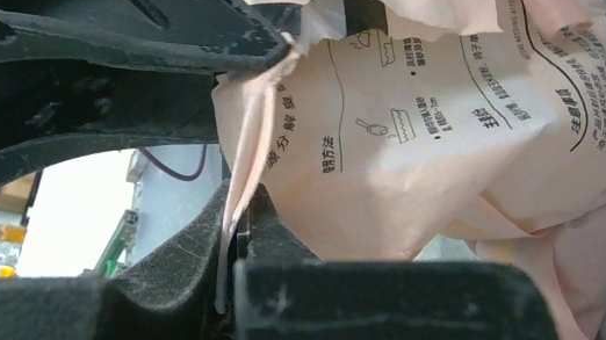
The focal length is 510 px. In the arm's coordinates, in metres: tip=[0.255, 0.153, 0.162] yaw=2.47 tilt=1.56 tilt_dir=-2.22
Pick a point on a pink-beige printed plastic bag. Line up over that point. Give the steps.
Pink-beige printed plastic bag: pixel (440, 121)
Spot straight below the gripper: (573, 295)
Error right in the image ~ 0.040 m, ignoring height (the point only appears left of the landing spot because of the viewpoint)
Error up in the image ~ 0.020 m
Image right, in the arm's axes = (cos(yaw), sin(yaw)) = (cos(2.47), sin(2.47)) = (-0.783, 0.622)
Image up, in the arm's axes = (-sin(yaw), cos(yaw)) = (-0.622, -0.783)
Move = error right * image right + error up * image up = 0.040 * (-0.783, 0.622) + 0.020 * (-0.622, -0.783) = (-0.044, 0.009) m
Goal = tip + move = (0.255, 0.153) + (-0.044, 0.009) = (0.211, 0.162) m
Length of the move = sqrt((-0.044)**2 + 0.009**2) = 0.045 m
Already lined up (within 0.02 m)? 0.045 >= 0.02, so no
